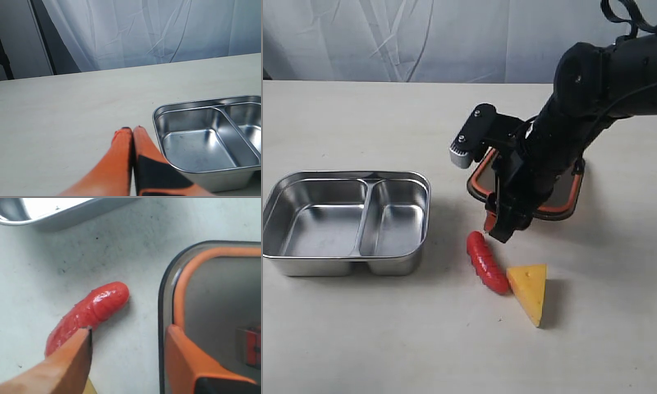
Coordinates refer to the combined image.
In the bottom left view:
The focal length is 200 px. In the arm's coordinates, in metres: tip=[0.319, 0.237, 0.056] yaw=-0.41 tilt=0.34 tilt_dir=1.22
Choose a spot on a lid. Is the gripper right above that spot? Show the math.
Lid: pixel (216, 313)
Going straight down, the gripper lands at: (129, 319)
Offset right in the picture: about 0.080 m
Offset up in the picture: about 0.010 m
Picture right, in the arm's axes = (cos(yaw), sin(yaw)) = (cos(-0.41), sin(-0.41)) = (0.917, -0.399)
Picture up, in the arm's axes = (-sin(yaw), cos(yaw)) = (0.399, 0.917)
Move = offset right * picture right + offset up * picture up = 0.080 * (0.917, -0.399) + 0.010 * (0.399, 0.917) = (0.077, -0.023) m
New position = tip + move = (0.319, 0.237) + (0.077, -0.023) = (0.396, 0.214) m
Distance to move = sqrt(0.077^2 + (-0.023)^2) = 0.080 m
Lined up (within 0.02 m)? 0.080 >= 0.02, so no
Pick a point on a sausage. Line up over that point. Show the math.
Sausage: pixel (87, 316)
Going straight down, the gripper lands at: (129, 319)
Offset right in the picture: about -0.035 m
Offset up in the picture: about 0.007 m
Picture right, in the arm's axes = (cos(yaw), sin(yaw)) = (cos(-0.41), sin(-0.41)) = (0.917, -0.399)
Picture up, in the arm's axes = (-sin(yaw), cos(yaw)) = (0.399, 0.917)
Move = offset right * picture right + offset up * picture up = -0.035 * (0.917, -0.399) + 0.007 * (0.399, 0.917) = (-0.029, 0.020) m
New position = tip + move = (0.319, 0.237) + (-0.029, 0.020) = (0.290, 0.257) m
Distance to move = sqrt((-0.029)^2 + 0.020^2) = 0.035 m
Lined up before the move (within 0.02 m)? 0.035 >= 0.02, so no
